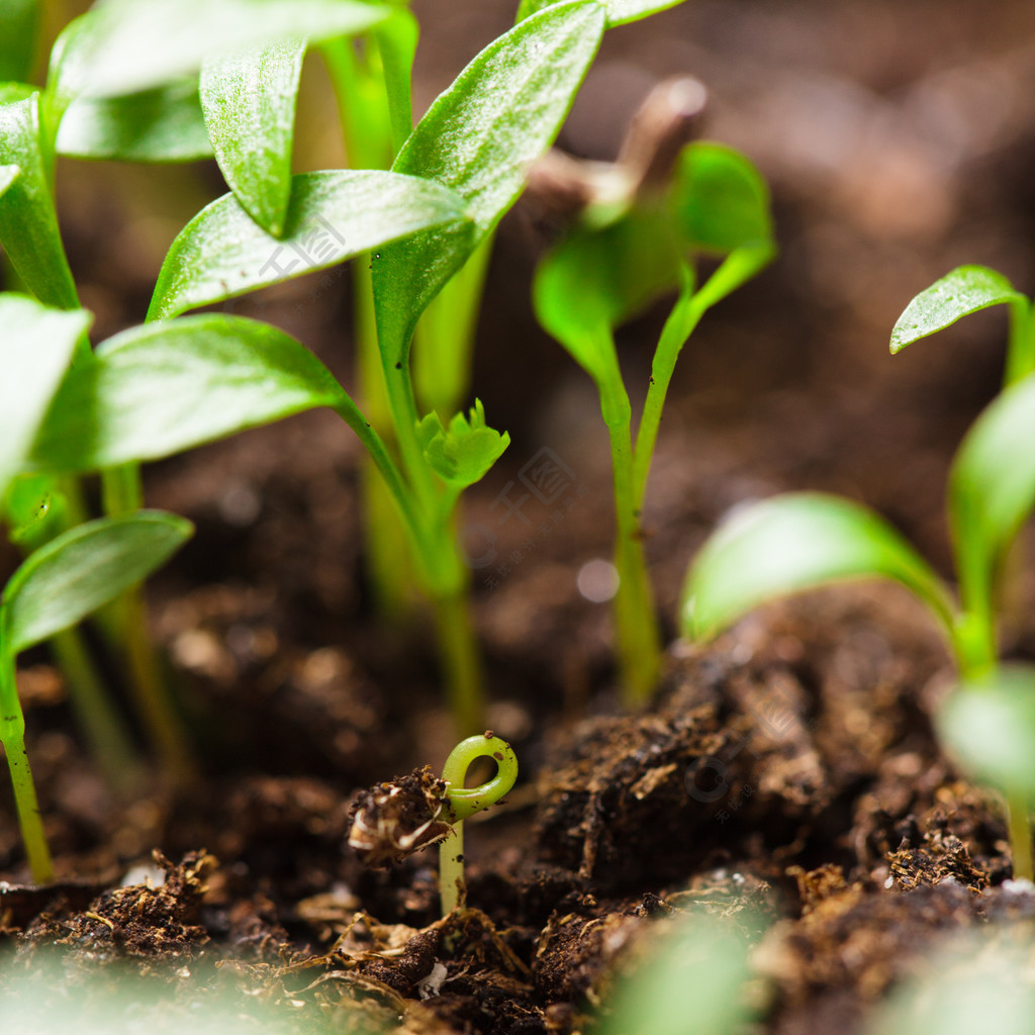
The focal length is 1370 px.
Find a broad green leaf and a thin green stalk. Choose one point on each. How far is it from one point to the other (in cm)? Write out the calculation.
Broad green leaf: at (306, 236), depth ≈ 5.6 cm
Thin green stalk: at (629, 553), depth ≈ 7.1 cm
Difference in the image plane ≈ 2.0 cm
Depth difference = 7.1 - 5.6 = 1.5 cm
Total distance = √(difference in the image plane² + depth difference²) = √(2.0² + 1.5²) = 2.5 cm
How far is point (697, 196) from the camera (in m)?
0.077
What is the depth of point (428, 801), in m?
0.059
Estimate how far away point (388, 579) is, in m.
0.088
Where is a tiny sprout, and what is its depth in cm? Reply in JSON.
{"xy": [432, 811], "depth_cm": 5.9}
